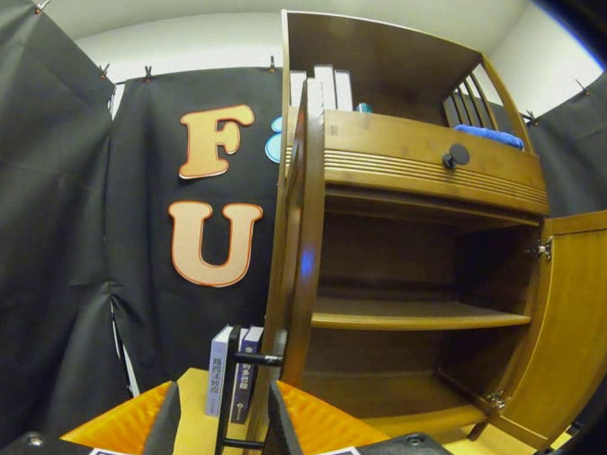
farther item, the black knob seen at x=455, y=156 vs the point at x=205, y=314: The point at x=205, y=314
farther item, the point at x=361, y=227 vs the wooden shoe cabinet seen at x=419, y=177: The point at x=361, y=227
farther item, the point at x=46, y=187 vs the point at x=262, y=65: The point at x=262, y=65
